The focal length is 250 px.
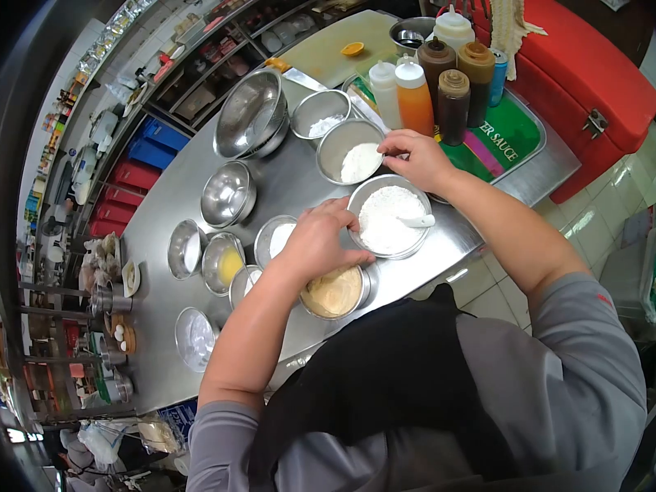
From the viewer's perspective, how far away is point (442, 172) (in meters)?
0.33

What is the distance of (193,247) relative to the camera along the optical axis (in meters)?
0.67

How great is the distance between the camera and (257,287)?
0.33 meters

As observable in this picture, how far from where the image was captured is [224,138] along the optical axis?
61.9 centimetres

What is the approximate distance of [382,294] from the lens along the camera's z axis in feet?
1.59

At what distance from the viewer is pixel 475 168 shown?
0.45 meters

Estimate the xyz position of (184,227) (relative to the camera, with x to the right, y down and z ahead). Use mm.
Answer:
(-419, -57, 647)

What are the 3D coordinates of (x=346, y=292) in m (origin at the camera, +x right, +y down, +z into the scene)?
(0.033, 0.084, 0.450)

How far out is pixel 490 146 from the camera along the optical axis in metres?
0.42

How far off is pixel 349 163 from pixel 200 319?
1.850ft

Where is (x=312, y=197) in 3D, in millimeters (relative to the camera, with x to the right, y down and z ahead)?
(-38, -114, 584)

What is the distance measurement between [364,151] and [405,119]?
115 millimetres

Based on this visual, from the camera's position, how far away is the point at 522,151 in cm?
38.8

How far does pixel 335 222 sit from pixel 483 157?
354mm

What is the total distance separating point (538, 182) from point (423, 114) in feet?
0.92

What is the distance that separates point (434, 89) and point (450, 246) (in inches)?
13.34

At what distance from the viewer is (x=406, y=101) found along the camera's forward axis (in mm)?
384
